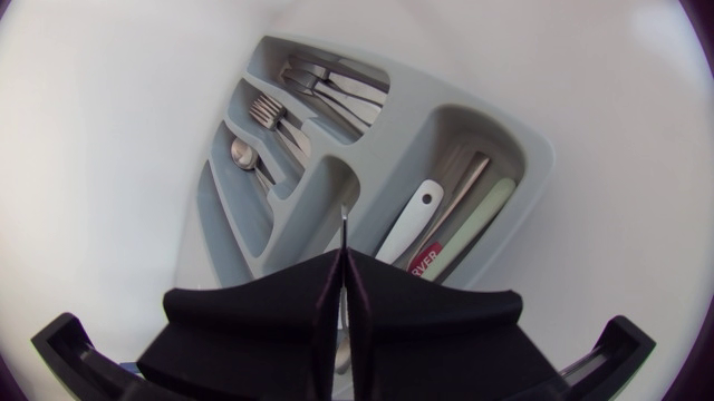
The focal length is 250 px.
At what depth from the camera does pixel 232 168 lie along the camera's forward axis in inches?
12.88

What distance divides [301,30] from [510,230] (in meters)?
0.383

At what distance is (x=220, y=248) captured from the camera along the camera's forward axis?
30.4cm

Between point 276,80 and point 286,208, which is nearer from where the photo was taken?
point 286,208

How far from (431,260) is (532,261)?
61 millimetres

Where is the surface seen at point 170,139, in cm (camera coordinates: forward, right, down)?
(53.1, -45.5, -12.4)

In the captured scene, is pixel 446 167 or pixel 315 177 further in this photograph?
pixel 315 177

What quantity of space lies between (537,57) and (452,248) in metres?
0.134

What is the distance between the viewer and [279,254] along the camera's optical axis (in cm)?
19.3

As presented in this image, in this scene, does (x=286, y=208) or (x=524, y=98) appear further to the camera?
(x=286, y=208)

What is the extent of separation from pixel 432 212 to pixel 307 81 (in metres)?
0.205

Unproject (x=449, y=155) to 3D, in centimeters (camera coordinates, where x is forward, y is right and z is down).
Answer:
(13.1, 5.6, -1.8)

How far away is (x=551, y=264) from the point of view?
96 millimetres

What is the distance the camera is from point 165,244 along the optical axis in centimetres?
66.8

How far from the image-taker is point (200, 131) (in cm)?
57.2

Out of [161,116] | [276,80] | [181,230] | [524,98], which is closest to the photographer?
[524,98]

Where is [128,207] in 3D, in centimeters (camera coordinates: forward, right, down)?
(53.5, -63.4, 5.8)

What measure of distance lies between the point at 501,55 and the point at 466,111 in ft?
0.237

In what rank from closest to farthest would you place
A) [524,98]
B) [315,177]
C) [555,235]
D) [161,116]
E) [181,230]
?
[555,235] < [524,98] < [315,177] < [161,116] < [181,230]

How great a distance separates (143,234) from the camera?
60.1cm

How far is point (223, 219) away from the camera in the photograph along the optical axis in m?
0.354

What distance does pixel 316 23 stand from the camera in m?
0.306

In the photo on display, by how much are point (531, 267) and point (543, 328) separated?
3.7cm
